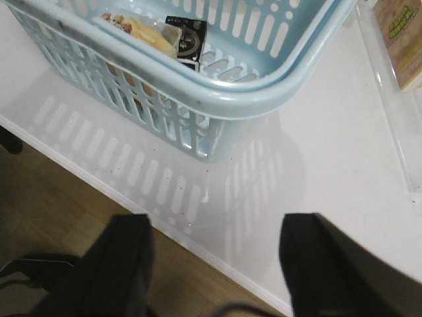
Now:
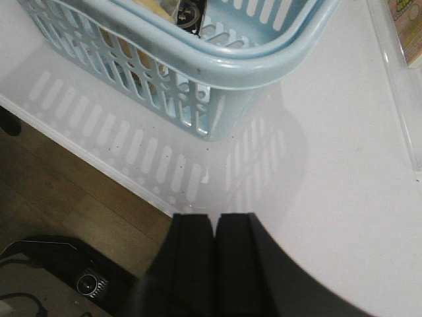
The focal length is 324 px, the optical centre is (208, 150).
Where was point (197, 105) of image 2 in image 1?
[197, 130]
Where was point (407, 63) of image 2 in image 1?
[401, 87]
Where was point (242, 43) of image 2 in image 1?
[241, 68]
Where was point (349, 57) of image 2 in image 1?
[343, 81]
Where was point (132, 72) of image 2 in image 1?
[134, 98]
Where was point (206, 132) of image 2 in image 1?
[205, 154]
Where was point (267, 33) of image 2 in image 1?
[265, 60]
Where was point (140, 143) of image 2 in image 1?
[141, 165]
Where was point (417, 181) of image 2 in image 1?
[413, 202]
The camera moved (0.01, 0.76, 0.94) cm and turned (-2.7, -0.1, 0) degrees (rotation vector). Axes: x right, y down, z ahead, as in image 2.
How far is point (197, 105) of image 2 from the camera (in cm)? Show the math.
Same point in image 1: (197, 130)
Lens distortion: small
With the camera's turn undone = (197, 130) rotated by (2.7, 0.1, 0) degrees = (198, 115)
Parallax in y = 115 - 105 = 10 px
Pixels from centre = 115 - 150 = -35 px
Depth = (focal length · move down - pixels from centre · move ahead) / parallax = (324 · 0.76 - (-35) · 0.94) / 10 = (246.24 - (-32.9)) / 10 = 279.14 / 10 = 27.9 cm
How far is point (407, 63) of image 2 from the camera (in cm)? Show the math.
Same point in image 1: (401, 87)
Lens distortion: small
With the camera's turn undone = (401, 87) rotated by (2.7, 0.1, 0) degrees = (404, 71)
Parallax in y = 71 - 63 = 8 px, too small to triangulate
Estimated depth ≈ 42.3 cm
